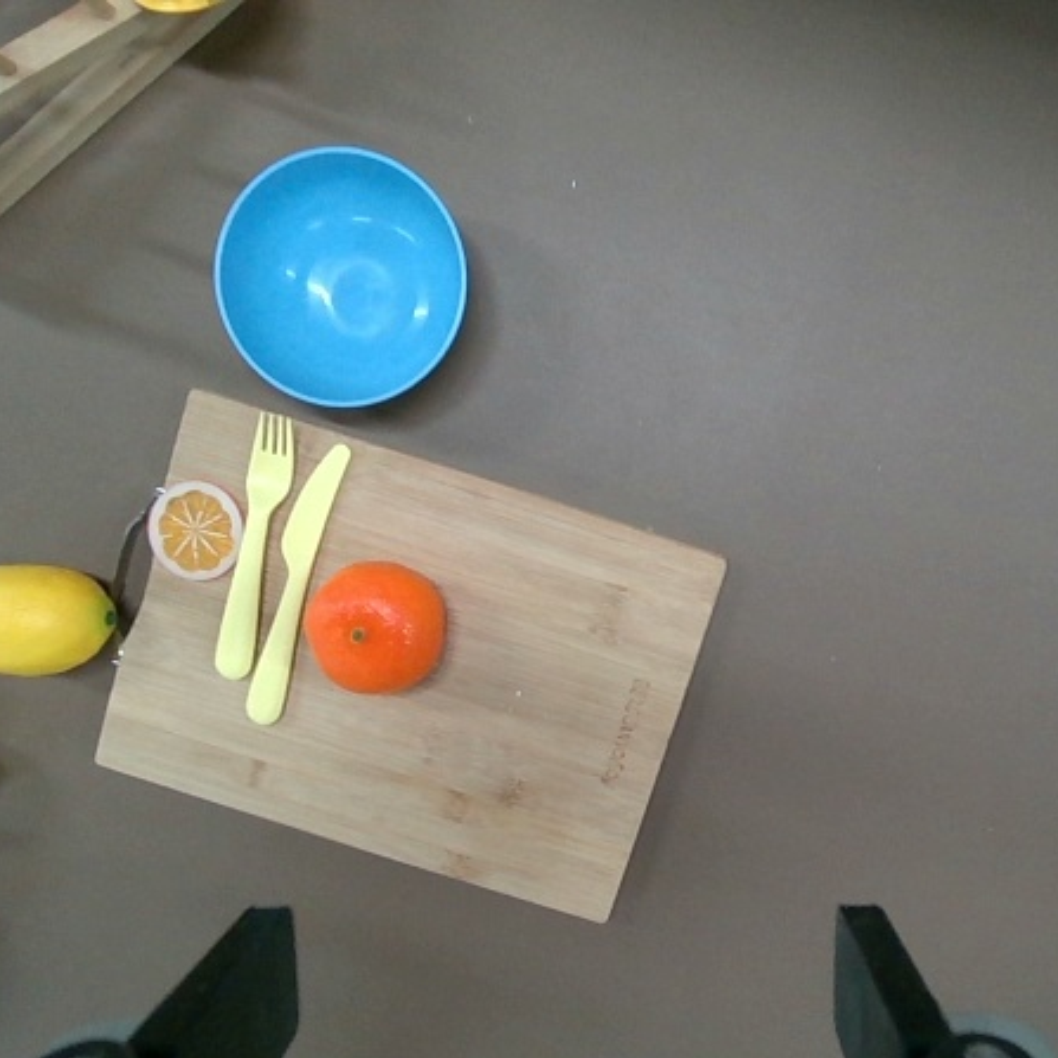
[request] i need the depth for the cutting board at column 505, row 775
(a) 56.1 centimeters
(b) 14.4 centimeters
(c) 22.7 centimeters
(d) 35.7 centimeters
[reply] (a) 56.1 centimeters
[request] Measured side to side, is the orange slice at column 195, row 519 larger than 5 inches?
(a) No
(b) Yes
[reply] (a) No
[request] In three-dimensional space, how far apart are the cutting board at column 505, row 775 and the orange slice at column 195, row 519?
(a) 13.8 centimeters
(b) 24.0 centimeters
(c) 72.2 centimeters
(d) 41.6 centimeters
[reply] (b) 24.0 centimeters
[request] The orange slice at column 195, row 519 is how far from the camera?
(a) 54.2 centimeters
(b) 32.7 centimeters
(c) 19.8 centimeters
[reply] (a) 54.2 centimeters
